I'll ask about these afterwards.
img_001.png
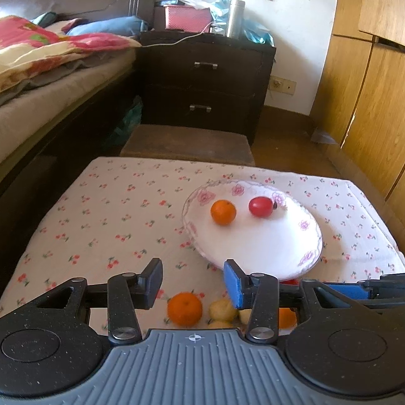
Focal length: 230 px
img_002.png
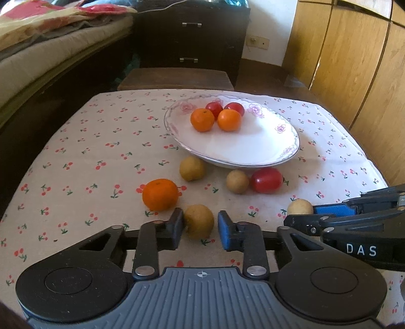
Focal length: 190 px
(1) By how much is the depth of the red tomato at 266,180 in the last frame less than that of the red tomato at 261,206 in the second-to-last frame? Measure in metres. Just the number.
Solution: 0.129
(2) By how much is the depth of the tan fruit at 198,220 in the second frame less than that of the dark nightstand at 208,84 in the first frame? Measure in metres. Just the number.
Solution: 0.732
